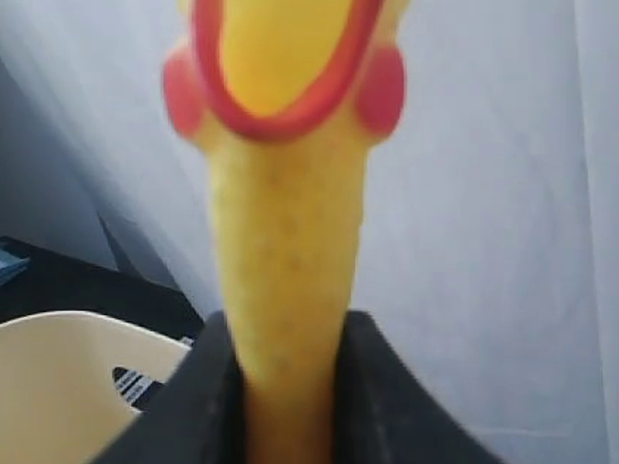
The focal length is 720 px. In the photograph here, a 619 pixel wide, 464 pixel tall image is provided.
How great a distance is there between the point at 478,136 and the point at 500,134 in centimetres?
1.3

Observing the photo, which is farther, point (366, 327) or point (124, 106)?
point (124, 106)

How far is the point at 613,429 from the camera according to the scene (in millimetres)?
439

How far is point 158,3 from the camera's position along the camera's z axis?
18.98 inches

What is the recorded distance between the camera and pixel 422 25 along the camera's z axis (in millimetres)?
364

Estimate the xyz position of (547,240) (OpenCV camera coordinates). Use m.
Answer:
(0.127, 0.004, 0.396)

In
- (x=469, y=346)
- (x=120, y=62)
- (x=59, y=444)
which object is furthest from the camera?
(x=120, y=62)

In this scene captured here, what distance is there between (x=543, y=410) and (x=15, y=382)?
31.0 centimetres

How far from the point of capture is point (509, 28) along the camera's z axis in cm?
33.7

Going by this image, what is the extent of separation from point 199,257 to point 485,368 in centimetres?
27.2

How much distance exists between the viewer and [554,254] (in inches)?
15.67

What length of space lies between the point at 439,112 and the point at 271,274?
31.8cm

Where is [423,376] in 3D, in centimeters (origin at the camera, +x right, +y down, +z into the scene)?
(8.0, 10.0, 52.1)

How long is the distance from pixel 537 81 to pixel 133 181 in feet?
1.326

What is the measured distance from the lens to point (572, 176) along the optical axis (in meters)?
0.364

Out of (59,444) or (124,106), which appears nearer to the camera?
(59,444)

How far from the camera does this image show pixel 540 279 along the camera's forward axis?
0.414m

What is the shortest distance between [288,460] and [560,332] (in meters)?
0.359

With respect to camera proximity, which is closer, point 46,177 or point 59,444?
point 59,444

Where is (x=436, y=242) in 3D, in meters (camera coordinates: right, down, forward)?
(0.077, 0.006, 0.444)

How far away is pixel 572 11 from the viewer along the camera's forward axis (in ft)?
1.028

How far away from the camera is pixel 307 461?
0.326ft

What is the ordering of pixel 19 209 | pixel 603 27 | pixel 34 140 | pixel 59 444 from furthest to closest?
pixel 19 209
pixel 34 140
pixel 59 444
pixel 603 27
